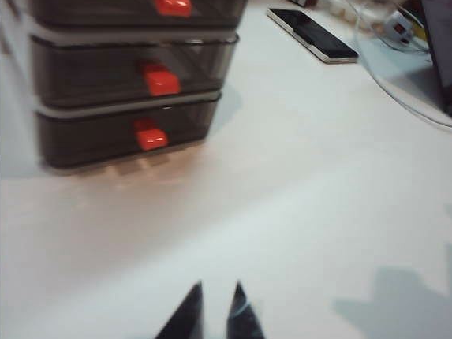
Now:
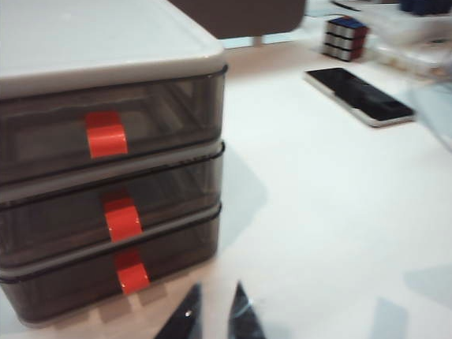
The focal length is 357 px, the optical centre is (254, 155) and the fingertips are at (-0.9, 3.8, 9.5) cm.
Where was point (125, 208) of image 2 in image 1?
[164, 71]
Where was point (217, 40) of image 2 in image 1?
out of view
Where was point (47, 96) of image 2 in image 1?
out of view
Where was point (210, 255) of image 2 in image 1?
[202, 136]
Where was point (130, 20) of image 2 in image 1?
out of view
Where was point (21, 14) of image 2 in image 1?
out of view
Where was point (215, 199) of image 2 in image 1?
[221, 84]
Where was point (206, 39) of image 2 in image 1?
out of view
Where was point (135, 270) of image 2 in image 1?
[154, 132]
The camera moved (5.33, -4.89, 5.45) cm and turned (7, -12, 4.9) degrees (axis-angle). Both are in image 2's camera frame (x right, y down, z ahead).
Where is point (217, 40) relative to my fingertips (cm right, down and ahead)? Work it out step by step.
Match in image 1: out of view, so can't triangulate
Estimated depth: about 19.1 cm
Right of the camera = (x - centre x) * depth / focal length = (217 - 254) * 19.1 / 357 = -2.0 cm
Down from the camera = (y - centre y) * depth / focal length = (40 - 155) * 19.1 / 357 = -6.2 cm
From the fingertips = (right, down, depth) - fingertips = (-2.0, -6.2, 19.1) - (-0.9, 3.8, 9.5) = (-1.1, -10.0, 9.6) cm
Between the fingers? no
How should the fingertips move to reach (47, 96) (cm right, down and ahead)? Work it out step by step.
Match in image 1: out of view, so can't triangulate
Estimated depth: about 14.7 cm
Right of the camera = (x - centre x) * depth / focal length = (47 - 254) * 14.7 / 357 = -8.5 cm
Down from the camera = (y - centre y) * depth / focal length = (96 - 155) * 14.7 / 357 = -2.4 cm
From the fingertips = (right, down, depth) - fingertips = (-8.5, -2.4, 14.7) - (-0.9, 3.8, 9.5) = (-7.6, -6.2, 5.2) cm
Between the fingers? no
